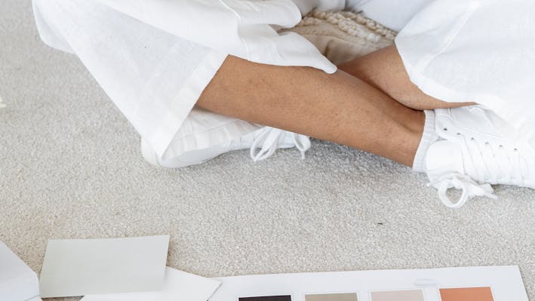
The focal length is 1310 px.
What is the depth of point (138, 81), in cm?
163.3
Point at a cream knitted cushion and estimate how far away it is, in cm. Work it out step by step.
Location: (344, 35)
Endpoints: (285, 30), (393, 40)
Span in pixels = √((393 - 285)² + (40 - 30)²) = 108 px
True span ≈ 15.1 cm
Depth = focal length × true span / span in pixels = 1310 × 15.1 / 108 = 183.2 cm
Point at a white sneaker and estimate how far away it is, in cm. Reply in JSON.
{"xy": [502, 161], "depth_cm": 173.6}
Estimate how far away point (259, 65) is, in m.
1.658
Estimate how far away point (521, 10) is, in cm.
166.2
